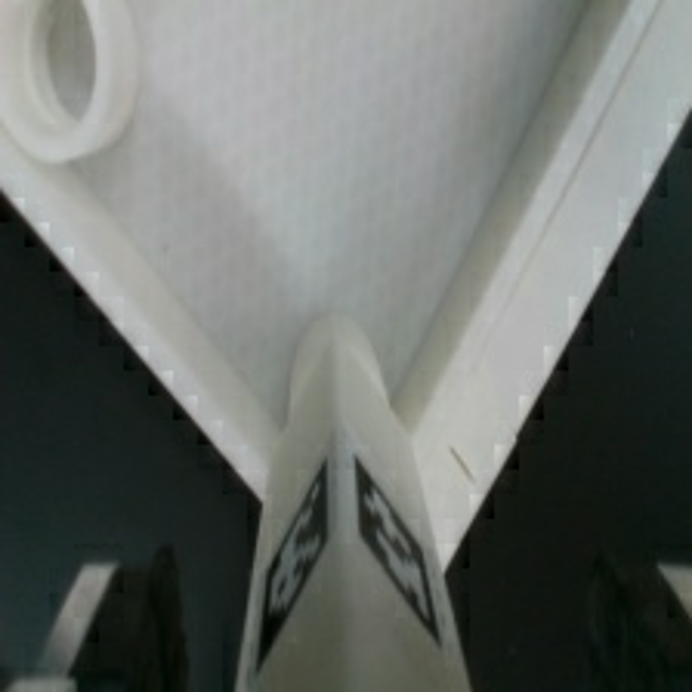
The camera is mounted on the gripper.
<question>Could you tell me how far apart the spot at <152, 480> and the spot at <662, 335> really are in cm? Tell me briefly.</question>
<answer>Looks like 19.8 cm.</answer>
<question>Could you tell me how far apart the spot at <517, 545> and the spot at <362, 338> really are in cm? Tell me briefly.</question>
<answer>Looks like 8.5 cm.</answer>
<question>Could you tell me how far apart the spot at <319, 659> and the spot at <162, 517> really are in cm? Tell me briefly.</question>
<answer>Looks like 12.9 cm.</answer>
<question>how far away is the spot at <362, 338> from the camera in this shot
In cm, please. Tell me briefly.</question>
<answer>17.2 cm from the camera.</answer>
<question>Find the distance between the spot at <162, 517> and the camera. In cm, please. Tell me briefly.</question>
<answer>Roughly 18.3 cm from the viewpoint.</answer>
